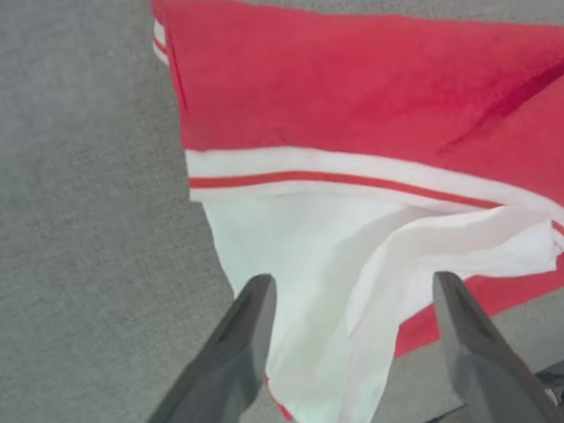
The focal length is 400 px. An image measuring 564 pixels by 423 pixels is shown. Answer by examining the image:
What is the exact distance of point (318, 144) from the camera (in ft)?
0.528

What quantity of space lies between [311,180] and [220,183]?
0.115ft

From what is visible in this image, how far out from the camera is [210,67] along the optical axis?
15.2cm

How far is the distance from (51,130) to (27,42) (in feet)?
0.114

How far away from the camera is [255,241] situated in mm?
169

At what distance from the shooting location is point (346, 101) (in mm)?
157

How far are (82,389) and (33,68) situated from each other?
0.140 meters

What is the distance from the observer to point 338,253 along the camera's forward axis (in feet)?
0.544

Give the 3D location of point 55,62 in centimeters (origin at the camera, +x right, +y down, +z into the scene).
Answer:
(-8.8, -5.9, 17.5)

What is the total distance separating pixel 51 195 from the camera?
0.596ft

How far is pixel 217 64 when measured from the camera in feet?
0.498

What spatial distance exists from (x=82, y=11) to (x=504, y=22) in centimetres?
18.0

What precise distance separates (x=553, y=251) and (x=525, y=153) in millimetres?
43

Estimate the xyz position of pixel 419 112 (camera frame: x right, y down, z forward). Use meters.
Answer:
(0.058, -0.042, 0.162)

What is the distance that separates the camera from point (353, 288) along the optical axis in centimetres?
16.0

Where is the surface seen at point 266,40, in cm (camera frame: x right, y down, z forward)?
(-0.5, -6.2, 14.9)

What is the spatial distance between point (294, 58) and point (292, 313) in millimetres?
101

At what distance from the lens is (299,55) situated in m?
0.150
